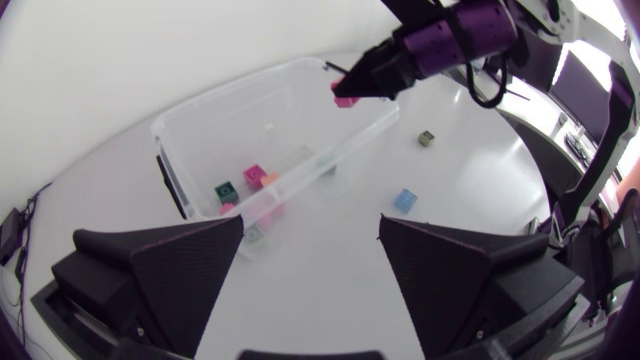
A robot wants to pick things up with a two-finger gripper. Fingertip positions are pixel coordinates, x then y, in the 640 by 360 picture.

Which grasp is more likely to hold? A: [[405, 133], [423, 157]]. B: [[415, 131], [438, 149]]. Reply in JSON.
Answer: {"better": "B", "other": "misses"}

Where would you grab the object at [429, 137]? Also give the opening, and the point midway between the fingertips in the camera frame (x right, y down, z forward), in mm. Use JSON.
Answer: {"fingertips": [[416, 130], [435, 152]], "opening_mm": 81, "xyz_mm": [280, -53, 502]}

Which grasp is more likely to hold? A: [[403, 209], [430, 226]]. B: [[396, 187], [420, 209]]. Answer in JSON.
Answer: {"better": "B", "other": "finger_hits_object"}

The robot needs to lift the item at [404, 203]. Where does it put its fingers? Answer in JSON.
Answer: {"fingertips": [[393, 191], [419, 209]]}

